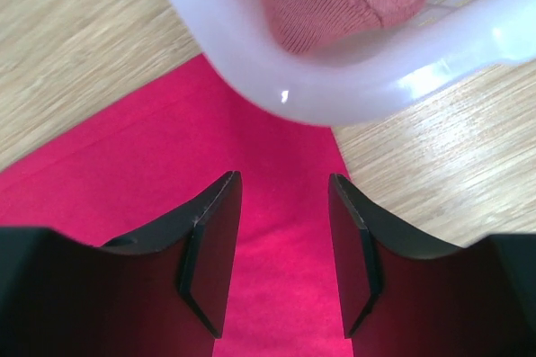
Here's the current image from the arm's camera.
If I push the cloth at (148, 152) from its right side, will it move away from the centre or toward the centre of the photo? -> away from the centre
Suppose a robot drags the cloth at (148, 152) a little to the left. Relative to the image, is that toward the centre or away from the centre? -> away from the centre
